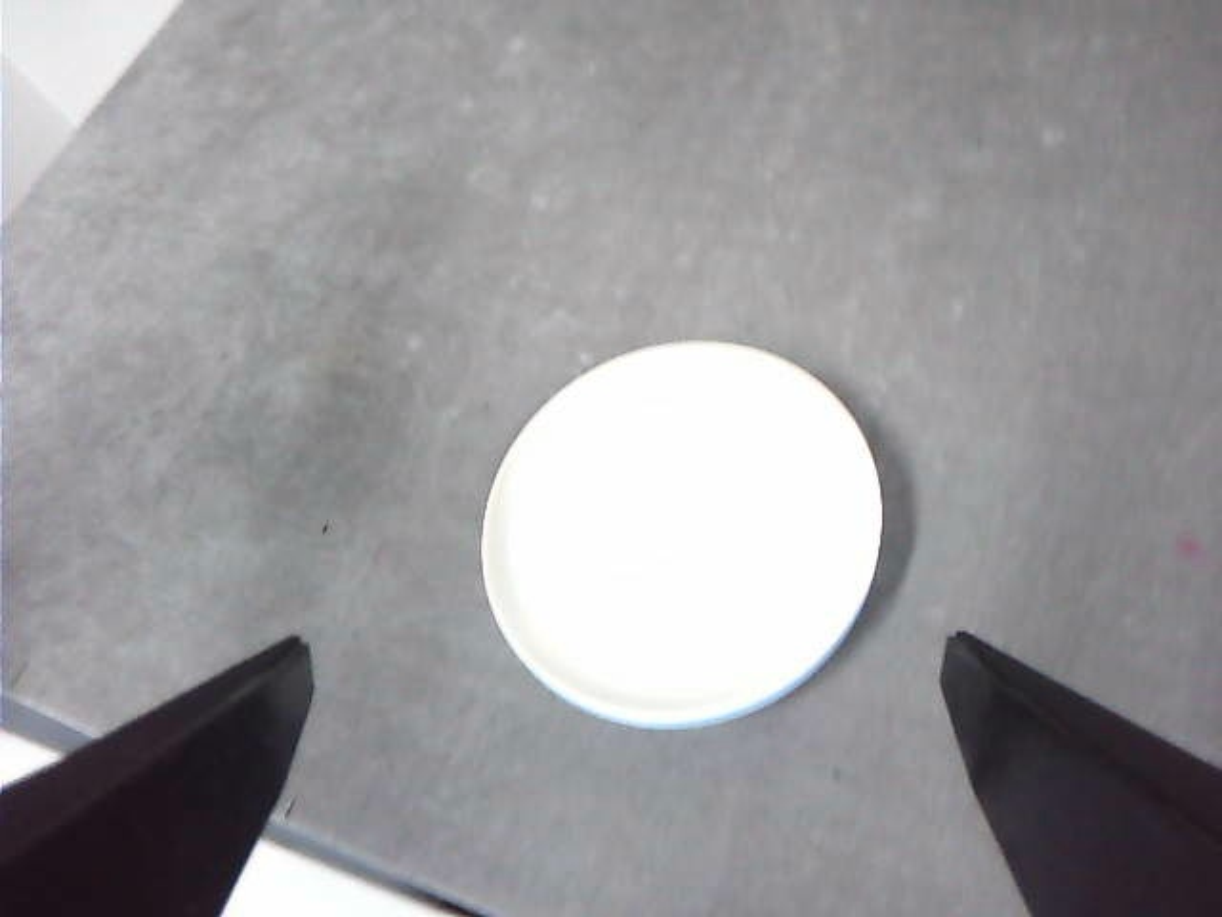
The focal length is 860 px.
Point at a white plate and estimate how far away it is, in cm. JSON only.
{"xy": [684, 511], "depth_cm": 45.9}
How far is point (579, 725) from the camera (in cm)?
42.4
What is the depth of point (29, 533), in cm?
57.5
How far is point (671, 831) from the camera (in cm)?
39.1
